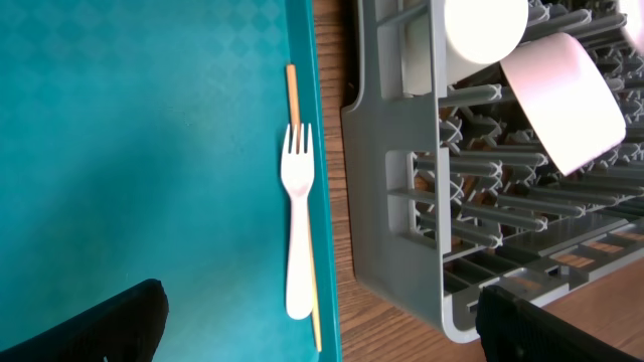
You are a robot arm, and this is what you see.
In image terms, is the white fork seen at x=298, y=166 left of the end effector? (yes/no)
yes
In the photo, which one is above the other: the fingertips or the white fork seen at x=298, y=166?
the white fork seen at x=298, y=166
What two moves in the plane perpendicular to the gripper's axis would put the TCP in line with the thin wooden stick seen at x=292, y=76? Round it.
2 centimeters to the left; 4 centimeters up
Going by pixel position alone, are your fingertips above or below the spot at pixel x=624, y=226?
below
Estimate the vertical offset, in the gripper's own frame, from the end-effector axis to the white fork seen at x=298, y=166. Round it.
3 centimeters down
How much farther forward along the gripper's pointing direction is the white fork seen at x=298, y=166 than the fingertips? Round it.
16 centimeters
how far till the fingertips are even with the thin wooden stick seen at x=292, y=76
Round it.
18 centimeters
